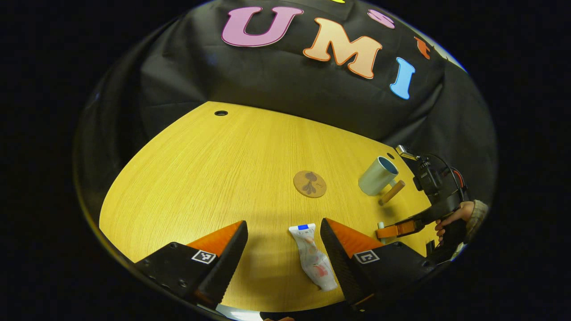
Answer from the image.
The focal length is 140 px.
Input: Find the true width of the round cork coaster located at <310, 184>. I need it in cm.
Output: About 7.8 cm
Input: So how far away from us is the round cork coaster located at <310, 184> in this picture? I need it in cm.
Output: About 30.5 cm
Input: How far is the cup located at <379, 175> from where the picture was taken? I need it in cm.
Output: About 29.1 cm
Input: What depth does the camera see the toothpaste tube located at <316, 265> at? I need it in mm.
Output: About 155 mm
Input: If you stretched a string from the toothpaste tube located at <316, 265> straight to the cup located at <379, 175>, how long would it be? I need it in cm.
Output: About 26.7 cm
